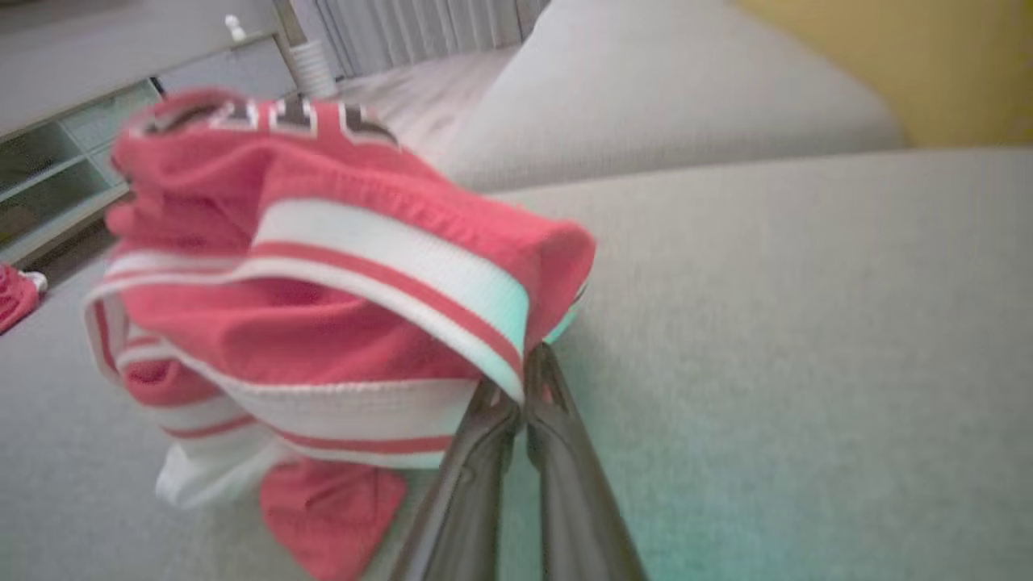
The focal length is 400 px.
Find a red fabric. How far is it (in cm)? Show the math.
Pixel: (332, 501)
Edges: (264, 515), (388, 527)
Size in the image = sqrt((388 - 264)**2 + (527 - 515)**2) = 125 px
Actual size ~ 4.2 cm
Distance from the camera = focal length * actual size / size in the image = 400 * 4.2 / 125 = 13.4 cm
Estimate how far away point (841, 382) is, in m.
0.14
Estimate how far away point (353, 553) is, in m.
0.13
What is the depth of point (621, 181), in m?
0.30
